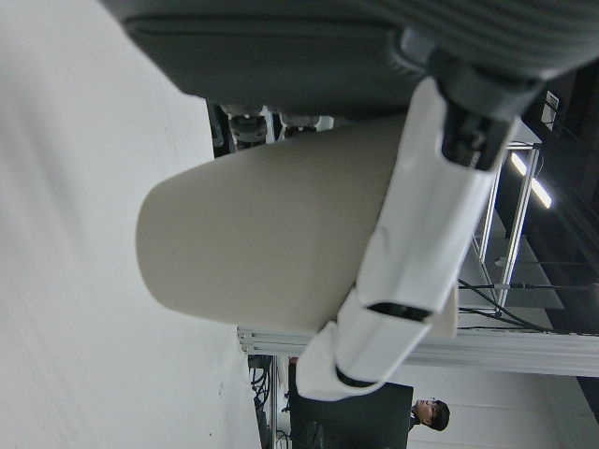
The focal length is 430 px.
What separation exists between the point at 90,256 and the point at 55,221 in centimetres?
5.0

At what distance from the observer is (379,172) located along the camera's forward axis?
10.3cm

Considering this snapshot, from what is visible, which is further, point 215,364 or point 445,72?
point 215,364

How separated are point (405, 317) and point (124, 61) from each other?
39.1cm

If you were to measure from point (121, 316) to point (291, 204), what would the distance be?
1.115ft

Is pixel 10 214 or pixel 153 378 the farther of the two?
pixel 153 378

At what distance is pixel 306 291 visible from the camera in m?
0.111

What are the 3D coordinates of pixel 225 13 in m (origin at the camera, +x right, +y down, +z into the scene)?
(-0.012, -0.033, 0.068)

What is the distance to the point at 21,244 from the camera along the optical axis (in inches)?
11.05

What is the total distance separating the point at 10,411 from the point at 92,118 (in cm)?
21.8

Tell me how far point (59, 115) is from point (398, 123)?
29.2 cm

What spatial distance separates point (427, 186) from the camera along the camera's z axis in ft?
0.239

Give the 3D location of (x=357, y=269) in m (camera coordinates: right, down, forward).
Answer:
(0.014, 0.011, 0.105)

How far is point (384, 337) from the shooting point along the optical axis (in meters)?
0.089

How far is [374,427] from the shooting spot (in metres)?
1.144

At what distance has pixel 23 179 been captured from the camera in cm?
28.1

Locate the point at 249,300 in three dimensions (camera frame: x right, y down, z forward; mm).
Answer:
(-14, 22, 120)

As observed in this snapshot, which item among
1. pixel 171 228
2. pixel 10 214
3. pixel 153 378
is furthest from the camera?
pixel 153 378

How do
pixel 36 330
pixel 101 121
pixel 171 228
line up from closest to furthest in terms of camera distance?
pixel 171 228, pixel 36 330, pixel 101 121

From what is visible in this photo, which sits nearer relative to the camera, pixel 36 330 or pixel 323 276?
pixel 323 276

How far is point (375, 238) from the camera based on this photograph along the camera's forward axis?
0.279 ft

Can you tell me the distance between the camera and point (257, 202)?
11.7 centimetres
